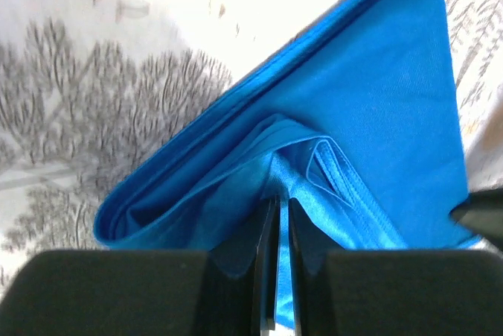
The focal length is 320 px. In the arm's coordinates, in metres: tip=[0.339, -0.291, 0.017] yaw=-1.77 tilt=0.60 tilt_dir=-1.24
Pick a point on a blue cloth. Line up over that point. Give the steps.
Blue cloth: pixel (331, 132)
Going straight down, the gripper lands at: (275, 194)
Gap right in the picture: about 0.027 m
Gap up in the picture: about 0.027 m
Picture right, in the arm's axes = (cos(yaw), sin(yaw)) = (cos(-1.77), sin(-1.77)) = (-0.198, -0.980)
Picture up, in the arm's axes = (-sin(yaw), cos(yaw)) = (0.980, -0.198)
Move = gap right * picture right + gap up * picture up = 0.027 * (-0.198, -0.980) + 0.027 * (0.980, -0.198) = (0.021, -0.032) m
Goal = tip + move = (0.339, -0.291) + (0.021, -0.032) = (0.360, -0.323) m
Distance to move = sqrt(0.021^2 + (-0.032)^2) = 0.038 m
Lined up before the move (within 0.02 m)? 0.038 >= 0.02, so no
